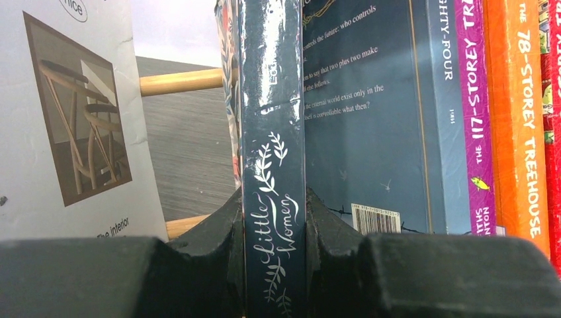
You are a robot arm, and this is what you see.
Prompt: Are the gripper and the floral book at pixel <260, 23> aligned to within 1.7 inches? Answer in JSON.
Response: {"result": false}

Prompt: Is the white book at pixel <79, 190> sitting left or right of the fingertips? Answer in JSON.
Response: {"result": "left"}

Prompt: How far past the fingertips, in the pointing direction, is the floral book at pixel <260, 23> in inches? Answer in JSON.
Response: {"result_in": 0.4}

